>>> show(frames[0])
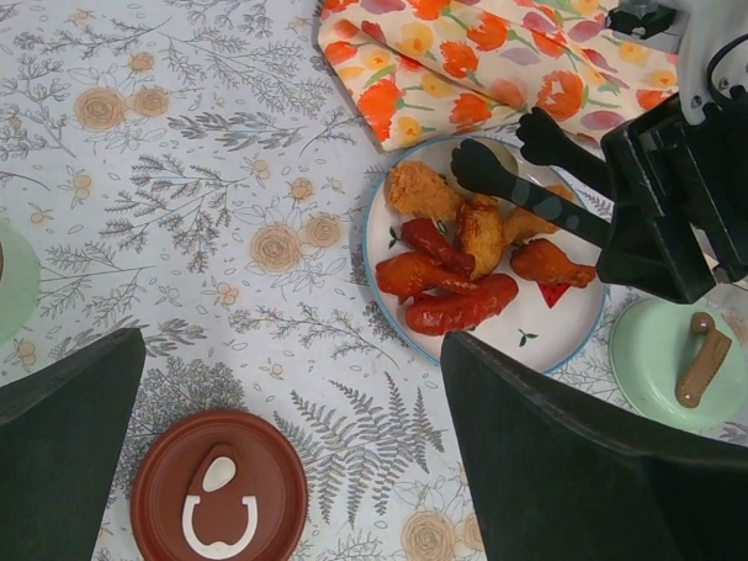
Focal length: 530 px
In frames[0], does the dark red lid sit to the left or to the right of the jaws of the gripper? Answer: Left.
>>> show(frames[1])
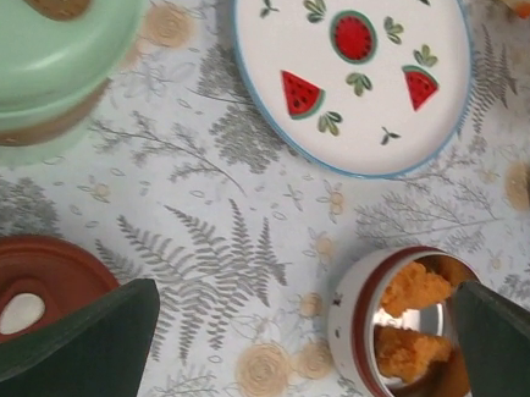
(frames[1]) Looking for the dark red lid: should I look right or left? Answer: Left.
